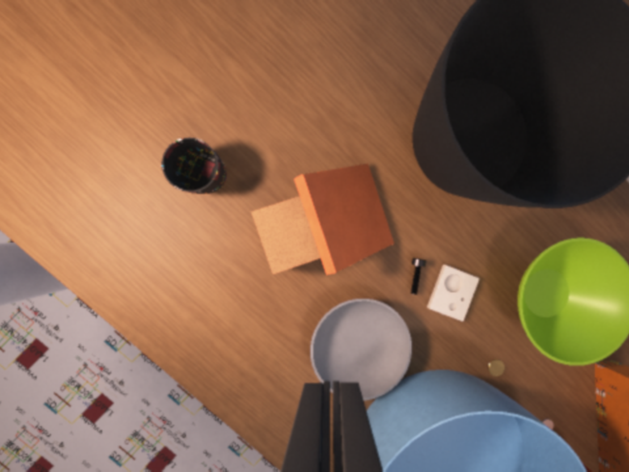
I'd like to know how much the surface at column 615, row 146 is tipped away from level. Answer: 83°.
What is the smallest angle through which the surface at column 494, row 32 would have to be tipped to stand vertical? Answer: 9°.
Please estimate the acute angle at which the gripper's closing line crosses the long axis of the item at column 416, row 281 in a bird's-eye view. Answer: 81°.
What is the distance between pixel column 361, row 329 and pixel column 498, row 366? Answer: 202 millimetres.
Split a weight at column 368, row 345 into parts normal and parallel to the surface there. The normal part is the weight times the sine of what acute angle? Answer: 90°.
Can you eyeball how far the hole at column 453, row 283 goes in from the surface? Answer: 7 millimetres.
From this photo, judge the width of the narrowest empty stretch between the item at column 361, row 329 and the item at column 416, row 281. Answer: 36 millimetres.
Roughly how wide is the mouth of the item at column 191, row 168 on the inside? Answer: 57 millimetres.
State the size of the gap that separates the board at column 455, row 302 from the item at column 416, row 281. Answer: 23 millimetres.
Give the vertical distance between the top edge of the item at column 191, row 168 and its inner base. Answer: 56 millimetres.
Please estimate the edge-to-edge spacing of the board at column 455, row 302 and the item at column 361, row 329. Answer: 46 millimetres.
